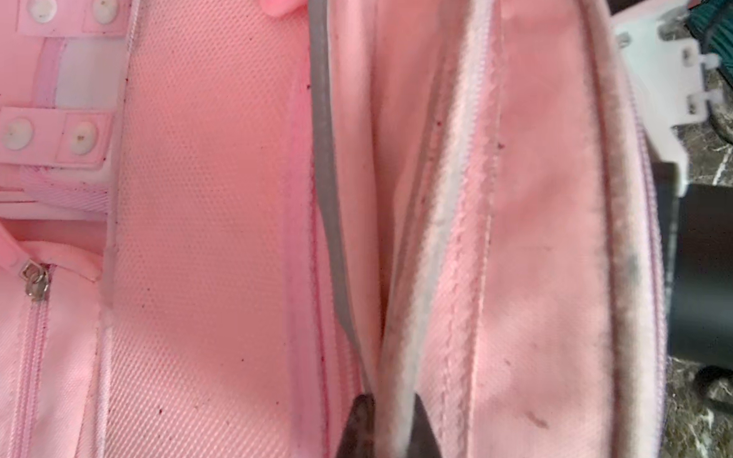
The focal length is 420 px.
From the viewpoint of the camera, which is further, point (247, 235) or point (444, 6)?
point (247, 235)

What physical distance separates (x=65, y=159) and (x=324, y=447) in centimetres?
20.2

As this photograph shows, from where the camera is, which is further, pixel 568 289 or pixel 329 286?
pixel 329 286

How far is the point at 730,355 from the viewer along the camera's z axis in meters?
0.126

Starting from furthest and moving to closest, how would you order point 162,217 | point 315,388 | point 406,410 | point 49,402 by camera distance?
1. point 49,402
2. point 162,217
3. point 315,388
4. point 406,410

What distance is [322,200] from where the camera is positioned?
0.343 feet

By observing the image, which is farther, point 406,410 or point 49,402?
point 49,402

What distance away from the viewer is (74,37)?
0.769 feet

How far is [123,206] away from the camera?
160 millimetres

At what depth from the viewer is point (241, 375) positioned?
0.408ft

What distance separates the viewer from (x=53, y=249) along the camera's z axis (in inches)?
8.45

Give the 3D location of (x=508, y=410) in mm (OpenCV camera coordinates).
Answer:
(27, 31, 82)

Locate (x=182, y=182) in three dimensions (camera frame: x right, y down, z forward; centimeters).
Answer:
(-6.3, -1.6, 14.7)

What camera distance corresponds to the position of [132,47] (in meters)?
0.168

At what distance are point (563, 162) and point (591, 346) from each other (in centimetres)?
3.2

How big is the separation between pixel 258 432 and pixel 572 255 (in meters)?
0.089

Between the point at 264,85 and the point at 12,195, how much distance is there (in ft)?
0.595

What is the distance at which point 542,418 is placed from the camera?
81 millimetres

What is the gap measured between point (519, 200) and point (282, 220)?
0.071 meters

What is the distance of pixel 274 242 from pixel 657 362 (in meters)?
0.096

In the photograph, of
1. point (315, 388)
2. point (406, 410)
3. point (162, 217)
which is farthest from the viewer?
point (162, 217)

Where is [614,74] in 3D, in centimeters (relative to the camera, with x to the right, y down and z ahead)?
(4.9, -2.9, 7.9)

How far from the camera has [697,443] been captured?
0.351 m
